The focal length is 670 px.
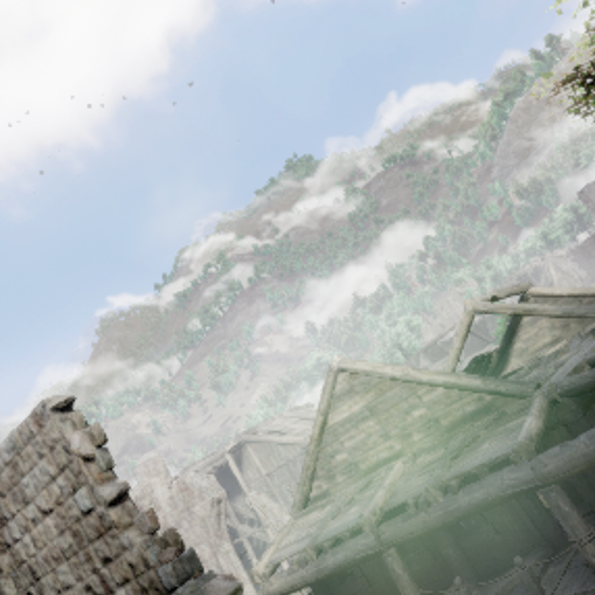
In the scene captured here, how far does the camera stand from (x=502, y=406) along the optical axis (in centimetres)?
1619

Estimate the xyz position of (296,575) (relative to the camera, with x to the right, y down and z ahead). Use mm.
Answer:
(-121, 7159, 17563)

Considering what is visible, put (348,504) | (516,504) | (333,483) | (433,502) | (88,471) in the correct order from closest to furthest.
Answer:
(88,471), (433,502), (516,504), (348,504), (333,483)

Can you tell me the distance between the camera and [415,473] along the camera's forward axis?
16619 mm

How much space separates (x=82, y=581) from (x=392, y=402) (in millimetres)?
9247

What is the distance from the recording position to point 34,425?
11.4 metres

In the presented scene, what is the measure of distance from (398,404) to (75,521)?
9.27m

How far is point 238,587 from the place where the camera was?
31.1 feet

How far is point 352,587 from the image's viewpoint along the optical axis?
1915cm

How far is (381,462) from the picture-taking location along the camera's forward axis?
1851 centimetres

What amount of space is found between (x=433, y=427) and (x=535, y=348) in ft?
46.3

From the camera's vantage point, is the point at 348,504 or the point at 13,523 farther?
the point at 348,504

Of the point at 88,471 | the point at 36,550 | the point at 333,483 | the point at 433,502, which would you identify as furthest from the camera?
the point at 333,483

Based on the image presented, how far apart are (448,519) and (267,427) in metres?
35.0

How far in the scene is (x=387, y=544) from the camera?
1580cm

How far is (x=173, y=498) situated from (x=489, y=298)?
64.6ft

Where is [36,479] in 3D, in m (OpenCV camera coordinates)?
(-4.73, 3.29, 11.70)

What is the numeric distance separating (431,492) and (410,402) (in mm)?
3017

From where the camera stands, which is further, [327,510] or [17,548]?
[327,510]

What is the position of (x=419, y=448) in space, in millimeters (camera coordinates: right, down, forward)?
(3030, 3888, 17733)

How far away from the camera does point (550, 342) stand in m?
29.3

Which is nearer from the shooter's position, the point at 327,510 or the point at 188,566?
the point at 188,566

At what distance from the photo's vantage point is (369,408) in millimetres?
18389
